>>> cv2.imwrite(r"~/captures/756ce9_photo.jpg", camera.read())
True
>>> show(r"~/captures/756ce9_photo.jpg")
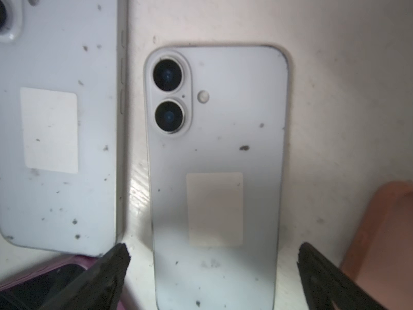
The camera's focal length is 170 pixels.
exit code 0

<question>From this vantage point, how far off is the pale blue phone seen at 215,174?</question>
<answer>98 millimetres</answer>
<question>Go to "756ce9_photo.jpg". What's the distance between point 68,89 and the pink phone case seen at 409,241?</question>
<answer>200 millimetres</answer>
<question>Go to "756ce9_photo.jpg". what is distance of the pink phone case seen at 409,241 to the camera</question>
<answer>95 millimetres</answer>
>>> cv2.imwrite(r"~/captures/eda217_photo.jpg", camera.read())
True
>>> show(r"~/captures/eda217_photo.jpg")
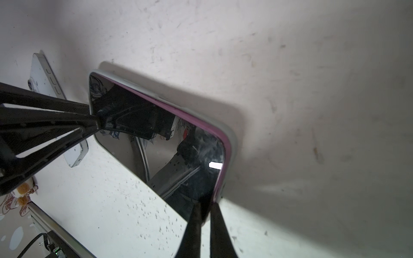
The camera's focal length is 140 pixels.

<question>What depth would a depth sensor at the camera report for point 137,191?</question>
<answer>155 millimetres</answer>
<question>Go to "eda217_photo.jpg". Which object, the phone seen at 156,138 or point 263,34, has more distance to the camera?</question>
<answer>the phone seen at 156,138</answer>
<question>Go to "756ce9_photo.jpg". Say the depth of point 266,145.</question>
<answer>93 millimetres</answer>
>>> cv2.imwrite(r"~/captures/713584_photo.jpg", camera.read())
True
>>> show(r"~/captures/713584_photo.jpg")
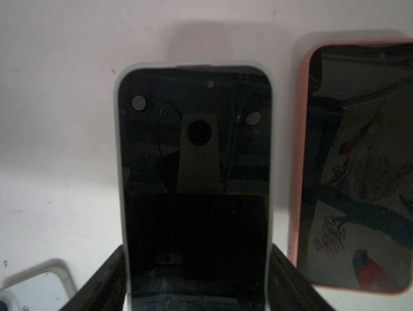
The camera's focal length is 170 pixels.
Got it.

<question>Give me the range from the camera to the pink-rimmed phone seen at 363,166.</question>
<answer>116 millimetres</answer>
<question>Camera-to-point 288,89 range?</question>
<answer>124 millimetres</answer>
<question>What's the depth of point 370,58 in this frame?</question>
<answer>110 millimetres</answer>
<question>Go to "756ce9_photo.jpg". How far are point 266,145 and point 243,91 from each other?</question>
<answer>29 millimetres</answer>
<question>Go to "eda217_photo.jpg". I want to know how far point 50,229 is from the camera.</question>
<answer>399 millimetres</answer>
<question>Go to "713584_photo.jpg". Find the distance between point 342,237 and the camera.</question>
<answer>121 millimetres</answer>
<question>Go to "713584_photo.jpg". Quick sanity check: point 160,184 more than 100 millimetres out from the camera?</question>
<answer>no</answer>
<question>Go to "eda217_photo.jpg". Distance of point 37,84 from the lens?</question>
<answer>202 millimetres</answer>
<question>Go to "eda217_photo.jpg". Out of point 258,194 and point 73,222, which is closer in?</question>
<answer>point 258,194</answer>
